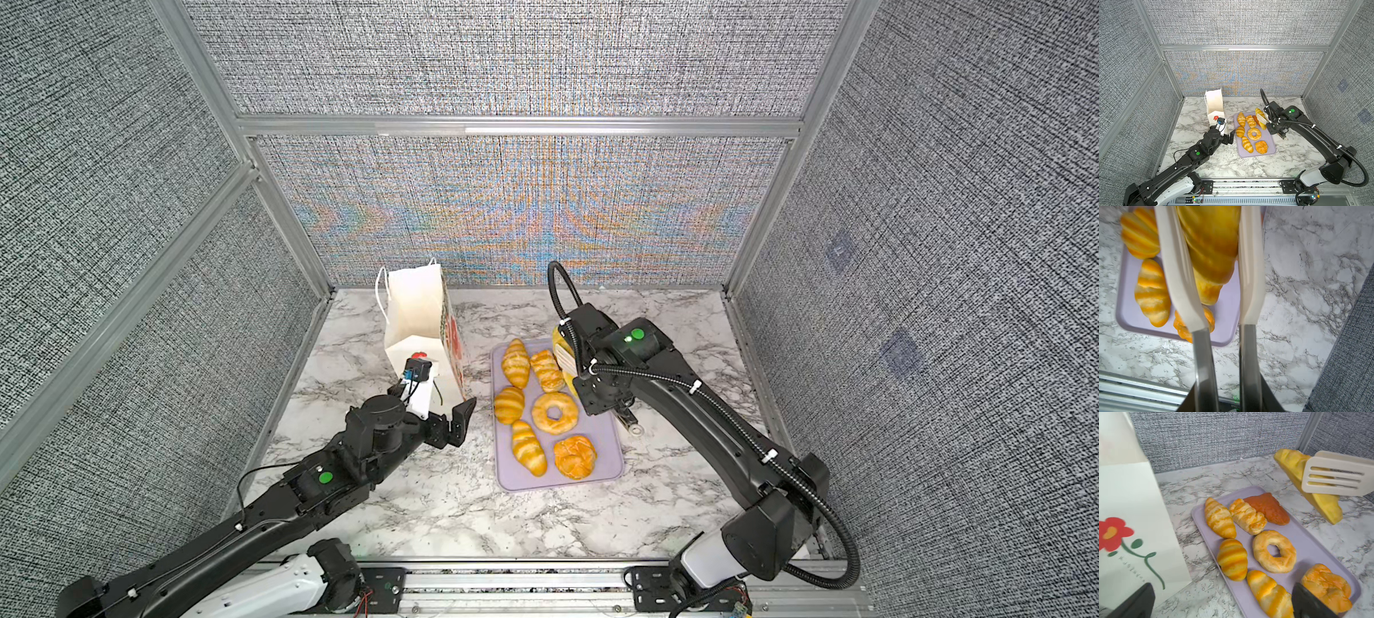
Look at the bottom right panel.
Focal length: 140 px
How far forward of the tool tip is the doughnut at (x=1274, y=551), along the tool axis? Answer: 8.5in.
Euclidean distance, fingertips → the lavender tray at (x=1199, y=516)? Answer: 12.8in.
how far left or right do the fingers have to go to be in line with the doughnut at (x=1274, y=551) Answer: 5.5in to the right.
